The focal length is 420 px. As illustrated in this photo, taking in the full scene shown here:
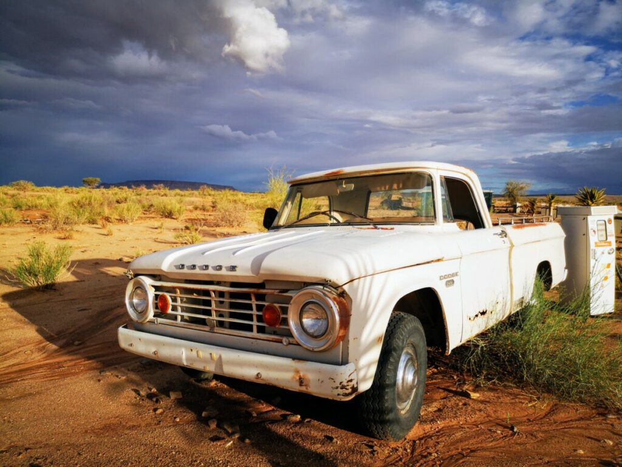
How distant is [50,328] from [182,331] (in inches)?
135

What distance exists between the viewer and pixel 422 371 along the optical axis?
2789mm

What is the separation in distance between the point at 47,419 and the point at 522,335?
3.88 meters

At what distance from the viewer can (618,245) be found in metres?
12.5

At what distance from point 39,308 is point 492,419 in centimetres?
606

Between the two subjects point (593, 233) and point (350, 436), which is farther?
point (593, 233)

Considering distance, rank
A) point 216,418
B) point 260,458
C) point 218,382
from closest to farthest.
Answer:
point 260,458 → point 216,418 → point 218,382

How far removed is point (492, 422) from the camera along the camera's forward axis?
2.95 metres

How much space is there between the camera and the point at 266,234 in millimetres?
3857

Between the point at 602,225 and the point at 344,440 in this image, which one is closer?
the point at 344,440

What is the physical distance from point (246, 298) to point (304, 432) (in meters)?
1.01

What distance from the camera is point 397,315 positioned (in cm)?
261

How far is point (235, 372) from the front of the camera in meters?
2.46

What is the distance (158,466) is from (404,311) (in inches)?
78.7

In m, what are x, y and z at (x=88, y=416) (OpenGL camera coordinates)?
(-1.64, -1.35, -3.11)

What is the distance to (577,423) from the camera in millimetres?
2949

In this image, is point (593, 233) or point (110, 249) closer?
point (593, 233)

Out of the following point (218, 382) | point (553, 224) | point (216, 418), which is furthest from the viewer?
point (553, 224)

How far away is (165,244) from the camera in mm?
11164

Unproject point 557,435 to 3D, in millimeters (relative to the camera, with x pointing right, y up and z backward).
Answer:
(1625, -1332, -2771)

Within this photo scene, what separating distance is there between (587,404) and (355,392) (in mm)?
2258

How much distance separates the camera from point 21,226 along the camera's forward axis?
42.4 feet

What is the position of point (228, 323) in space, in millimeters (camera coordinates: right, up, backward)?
(-525, -576, -2682)
